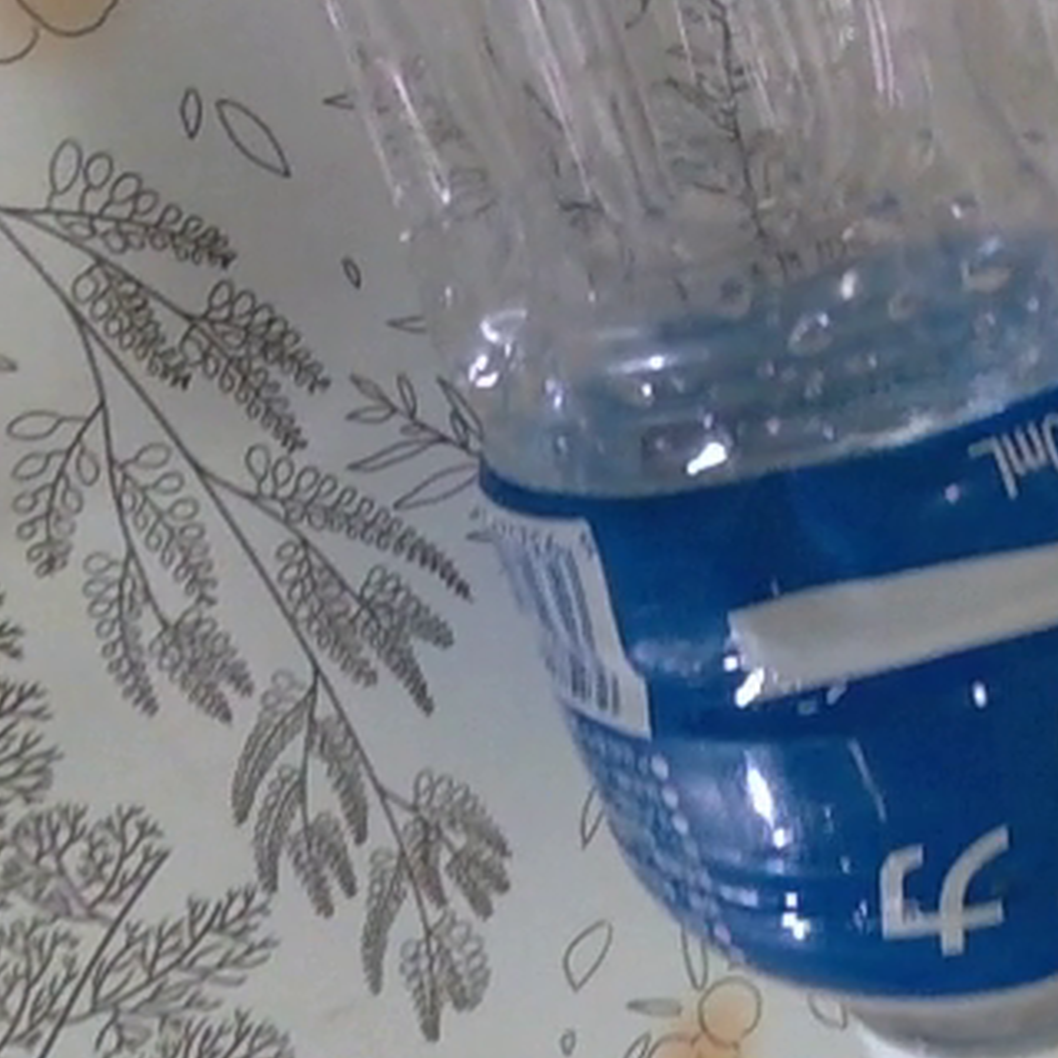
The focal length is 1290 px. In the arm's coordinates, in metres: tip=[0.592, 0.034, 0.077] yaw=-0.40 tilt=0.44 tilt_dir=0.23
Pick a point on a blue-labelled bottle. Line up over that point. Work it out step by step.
Blue-labelled bottle: pixel (841, 619)
Where the gripper would land: (430, 644)
Gap right in the picture ≈ 0.015 m
Gap up in the picture ≈ 0.021 m
Picture right, in the arm's axes = (cos(yaw), sin(yaw)) = (cos(-0.40), sin(-0.40)) = (0.921, -0.389)
Picture up, in the arm's axes = (-sin(yaw), cos(yaw)) = (0.389, 0.921)
Move = gap right × picture right + gap up × picture up = 0.015 × (0.921, -0.389) + 0.021 × (0.389, 0.921) = (0.022, 0.014) m
New position = tip + move = (0.592, 0.034) + (0.022, 0.014) = (0.614, 0.048) m
Distance to move = √(0.022² + 0.014²) = 0.026 m
Lined up before moving (within 0.02 m)? 0.026 ≥ 0.02, so no
